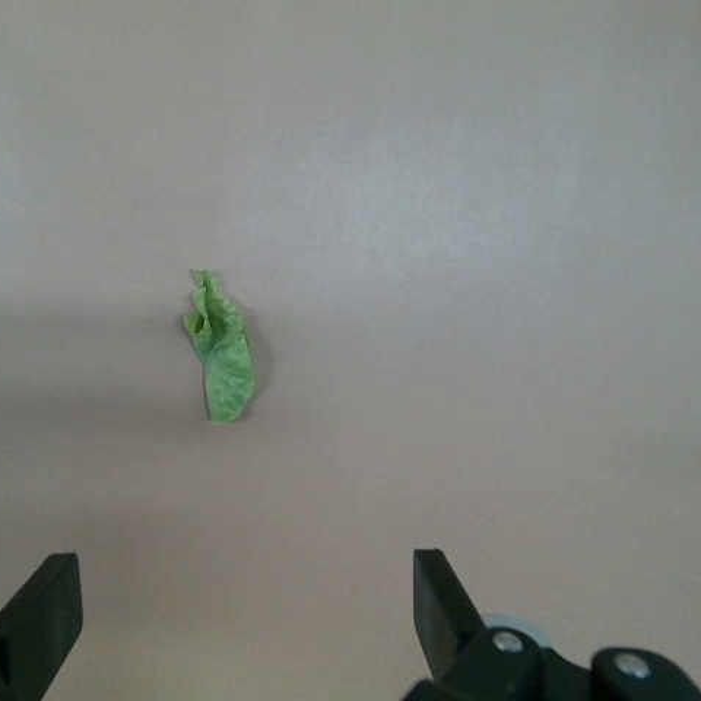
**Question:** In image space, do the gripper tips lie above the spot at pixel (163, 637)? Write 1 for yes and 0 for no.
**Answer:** 1.

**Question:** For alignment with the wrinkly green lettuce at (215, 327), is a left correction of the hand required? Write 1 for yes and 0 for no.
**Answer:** 1

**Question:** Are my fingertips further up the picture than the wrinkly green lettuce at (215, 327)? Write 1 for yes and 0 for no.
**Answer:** 0.

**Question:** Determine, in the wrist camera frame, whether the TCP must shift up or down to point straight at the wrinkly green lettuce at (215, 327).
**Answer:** Up.

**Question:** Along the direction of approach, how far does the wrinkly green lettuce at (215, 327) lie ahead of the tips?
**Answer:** 39.3 cm.

